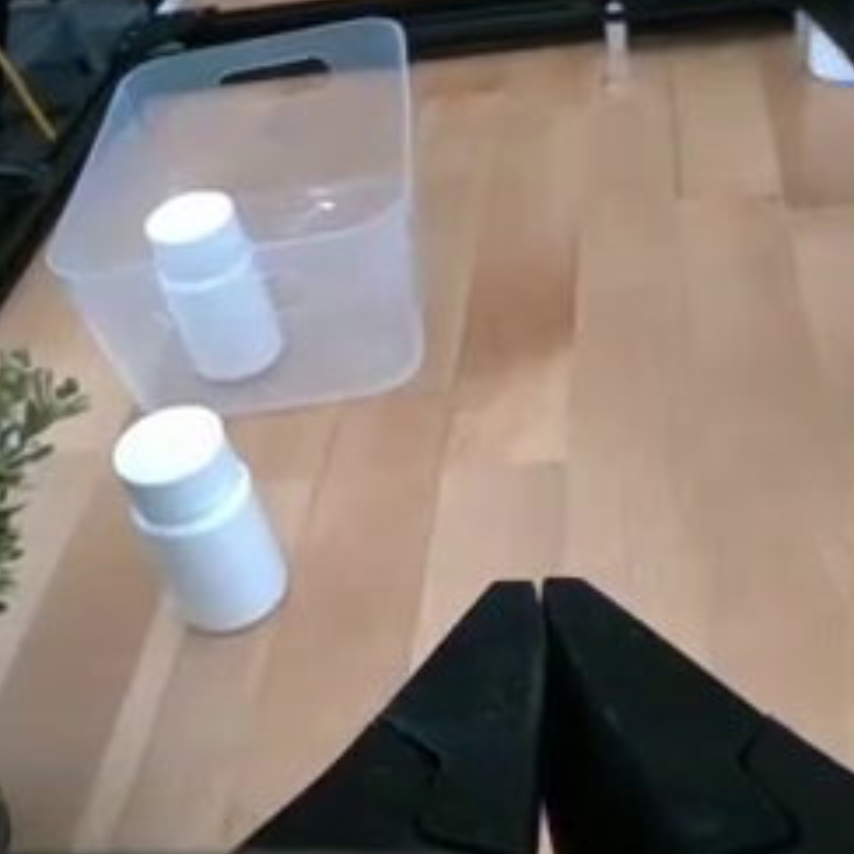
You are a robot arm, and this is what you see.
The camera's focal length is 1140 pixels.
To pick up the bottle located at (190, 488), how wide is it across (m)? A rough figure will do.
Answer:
Maybe 0.03 metres.
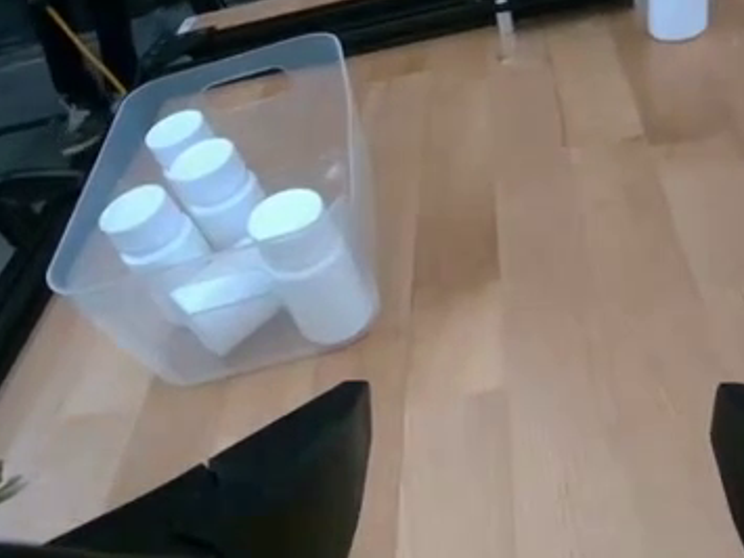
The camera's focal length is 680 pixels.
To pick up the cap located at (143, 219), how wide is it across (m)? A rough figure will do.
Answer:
Maybe 0.04 metres.
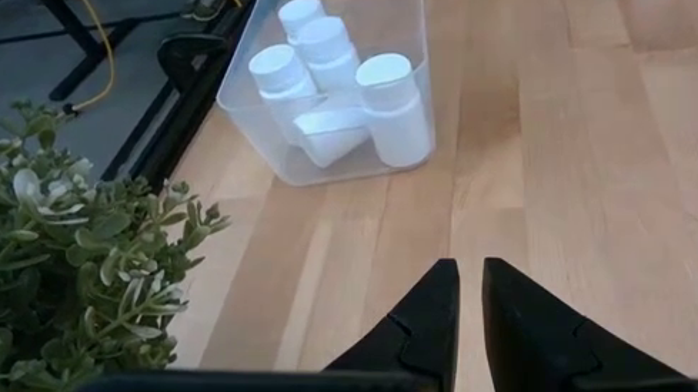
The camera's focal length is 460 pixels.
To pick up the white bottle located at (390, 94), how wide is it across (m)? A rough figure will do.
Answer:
Maybe 0.04 metres.
